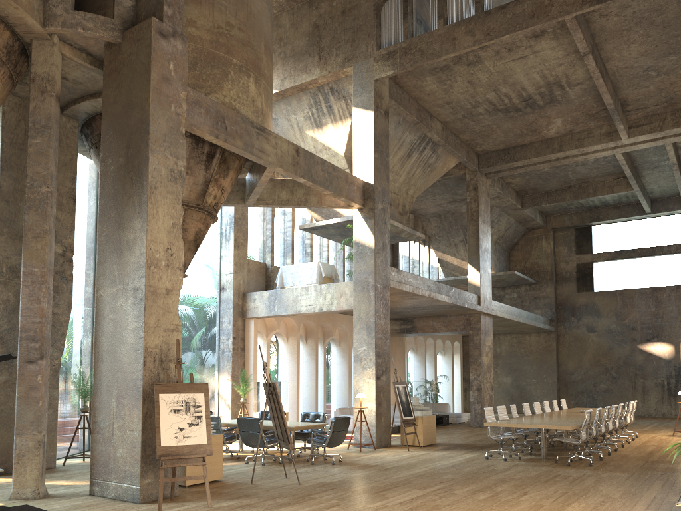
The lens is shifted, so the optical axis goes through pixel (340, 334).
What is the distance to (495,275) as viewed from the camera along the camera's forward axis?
25654 millimetres

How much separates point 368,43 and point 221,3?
4.84 meters

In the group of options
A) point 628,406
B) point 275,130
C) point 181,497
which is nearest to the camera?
point 181,497

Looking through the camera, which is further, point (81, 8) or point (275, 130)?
point (275, 130)

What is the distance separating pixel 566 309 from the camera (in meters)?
27.4

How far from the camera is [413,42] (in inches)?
533

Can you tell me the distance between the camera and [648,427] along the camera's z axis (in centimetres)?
1959

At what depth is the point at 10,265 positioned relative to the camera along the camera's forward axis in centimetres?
966

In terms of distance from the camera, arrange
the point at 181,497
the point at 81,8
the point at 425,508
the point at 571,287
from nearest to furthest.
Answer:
the point at 425,508 < the point at 181,497 < the point at 81,8 < the point at 571,287

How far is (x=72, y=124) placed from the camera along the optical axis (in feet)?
35.1

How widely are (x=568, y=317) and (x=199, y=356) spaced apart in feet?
125

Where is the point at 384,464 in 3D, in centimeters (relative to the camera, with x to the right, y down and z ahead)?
(82, 243, 1098)

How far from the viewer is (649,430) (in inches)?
730

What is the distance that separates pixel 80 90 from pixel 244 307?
25.1 ft

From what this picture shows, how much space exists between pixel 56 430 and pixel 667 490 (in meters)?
10.0

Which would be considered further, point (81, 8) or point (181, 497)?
point (81, 8)

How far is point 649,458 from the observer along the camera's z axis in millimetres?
11737

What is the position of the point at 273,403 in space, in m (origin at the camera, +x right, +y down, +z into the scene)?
(-1.04, 1.07, 9.06)

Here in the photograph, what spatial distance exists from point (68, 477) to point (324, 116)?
36.8ft

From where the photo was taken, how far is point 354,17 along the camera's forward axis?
47.7ft

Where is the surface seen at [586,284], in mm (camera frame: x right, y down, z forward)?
(11358, -2310, 26941)

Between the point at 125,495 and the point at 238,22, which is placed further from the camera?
the point at 238,22

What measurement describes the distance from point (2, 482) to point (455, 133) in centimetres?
1558
